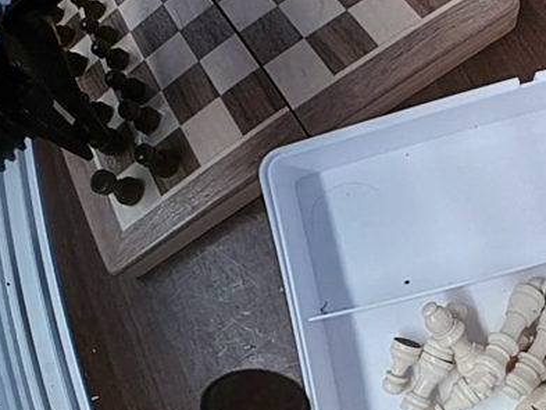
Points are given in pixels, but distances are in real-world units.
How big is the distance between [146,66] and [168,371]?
0.194m

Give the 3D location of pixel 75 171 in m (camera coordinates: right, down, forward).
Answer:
(-0.130, -0.023, 0.294)

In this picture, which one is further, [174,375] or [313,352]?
[174,375]

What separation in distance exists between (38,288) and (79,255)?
0.048 meters

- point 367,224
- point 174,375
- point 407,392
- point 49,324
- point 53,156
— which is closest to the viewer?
point 407,392

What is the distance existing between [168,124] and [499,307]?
210 millimetres

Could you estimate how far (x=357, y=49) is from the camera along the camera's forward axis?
0.795ft

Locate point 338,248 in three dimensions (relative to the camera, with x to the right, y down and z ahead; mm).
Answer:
(35, 23, 248)

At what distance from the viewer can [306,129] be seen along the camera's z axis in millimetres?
245

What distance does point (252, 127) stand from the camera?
0.254 m

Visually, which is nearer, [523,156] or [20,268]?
[523,156]

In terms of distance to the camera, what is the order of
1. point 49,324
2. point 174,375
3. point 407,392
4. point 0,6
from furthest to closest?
point 49,324
point 174,375
point 407,392
point 0,6

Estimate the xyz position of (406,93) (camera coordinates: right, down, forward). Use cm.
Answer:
(7.3, -6.1, 24.7)

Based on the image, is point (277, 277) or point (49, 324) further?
point (49, 324)

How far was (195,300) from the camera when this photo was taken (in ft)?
0.898

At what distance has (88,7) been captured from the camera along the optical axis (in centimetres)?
31.7

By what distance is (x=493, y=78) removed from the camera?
0.239m

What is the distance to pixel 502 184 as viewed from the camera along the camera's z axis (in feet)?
0.737

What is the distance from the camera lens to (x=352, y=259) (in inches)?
9.61

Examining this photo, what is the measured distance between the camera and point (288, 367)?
24.8 centimetres

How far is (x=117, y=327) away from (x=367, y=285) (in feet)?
0.535

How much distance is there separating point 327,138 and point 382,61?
0.056m

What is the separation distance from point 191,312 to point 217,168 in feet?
0.285
